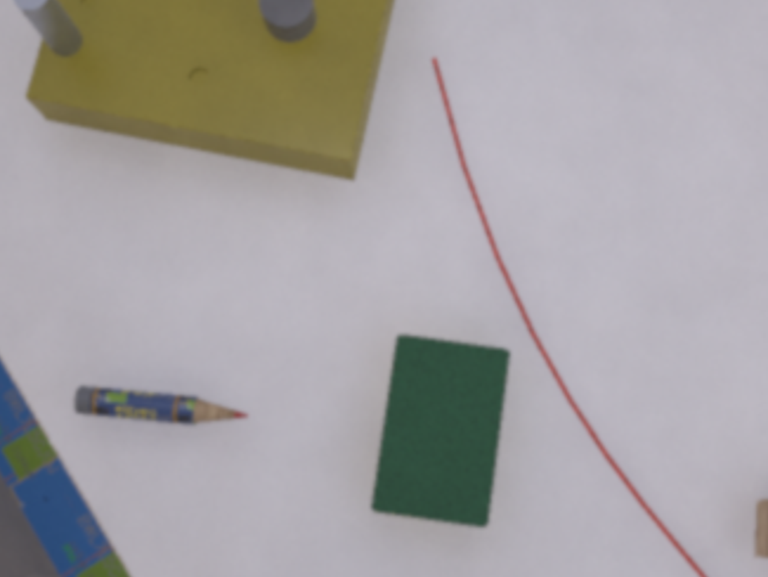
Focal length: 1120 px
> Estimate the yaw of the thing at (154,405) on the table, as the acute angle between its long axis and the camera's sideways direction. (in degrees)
6
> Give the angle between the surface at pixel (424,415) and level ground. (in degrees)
0
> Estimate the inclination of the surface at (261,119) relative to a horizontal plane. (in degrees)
0
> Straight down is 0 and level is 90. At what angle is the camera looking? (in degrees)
12
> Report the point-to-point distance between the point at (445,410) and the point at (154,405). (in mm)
184
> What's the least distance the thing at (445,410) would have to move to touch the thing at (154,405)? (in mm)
87
